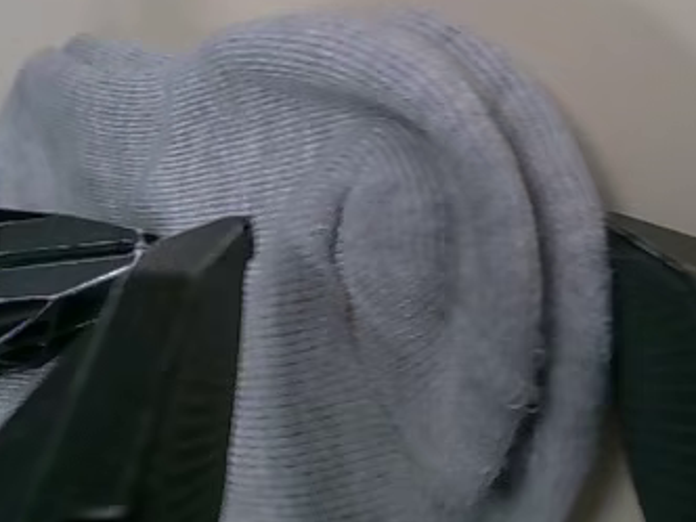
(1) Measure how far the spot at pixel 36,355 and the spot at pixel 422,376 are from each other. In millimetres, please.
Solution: 104 mm
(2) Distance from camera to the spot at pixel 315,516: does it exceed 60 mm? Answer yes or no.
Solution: yes
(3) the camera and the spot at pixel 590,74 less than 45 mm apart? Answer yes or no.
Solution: no
